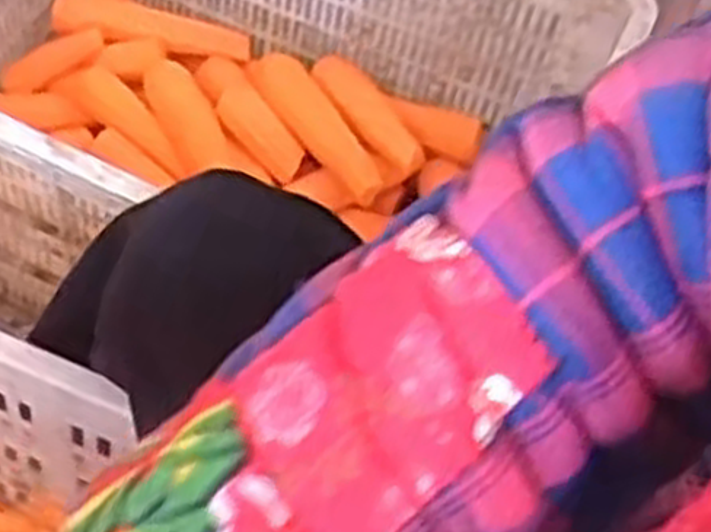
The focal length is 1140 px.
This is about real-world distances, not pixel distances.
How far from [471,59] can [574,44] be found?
8.6 centimetres

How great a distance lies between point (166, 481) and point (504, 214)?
11.5cm

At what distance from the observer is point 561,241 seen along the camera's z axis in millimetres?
311

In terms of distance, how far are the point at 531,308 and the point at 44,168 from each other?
0.491 m

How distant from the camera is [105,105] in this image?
97.8 centimetres

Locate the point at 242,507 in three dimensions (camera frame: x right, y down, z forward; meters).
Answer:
(-0.030, 0.063, 0.300)

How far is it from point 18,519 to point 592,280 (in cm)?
58.1

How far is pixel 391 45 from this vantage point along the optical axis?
994 mm

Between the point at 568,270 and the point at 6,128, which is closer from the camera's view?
the point at 568,270

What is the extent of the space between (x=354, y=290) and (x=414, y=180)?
67.3 cm

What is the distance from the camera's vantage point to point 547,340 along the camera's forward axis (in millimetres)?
307

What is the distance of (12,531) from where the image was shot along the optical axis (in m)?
0.776

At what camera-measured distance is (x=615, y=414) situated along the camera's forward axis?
314 millimetres

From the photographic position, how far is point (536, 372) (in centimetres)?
30.7

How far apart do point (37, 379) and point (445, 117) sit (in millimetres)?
500

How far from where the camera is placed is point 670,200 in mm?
305

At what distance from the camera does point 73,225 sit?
0.793 m

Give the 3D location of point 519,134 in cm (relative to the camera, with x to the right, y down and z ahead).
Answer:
(4.5, -3.7, 33.1)

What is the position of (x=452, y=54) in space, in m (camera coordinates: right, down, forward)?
(0.080, -0.179, 0.976)

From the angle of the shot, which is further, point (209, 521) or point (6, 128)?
point (6, 128)

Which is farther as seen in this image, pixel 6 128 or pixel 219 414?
pixel 6 128
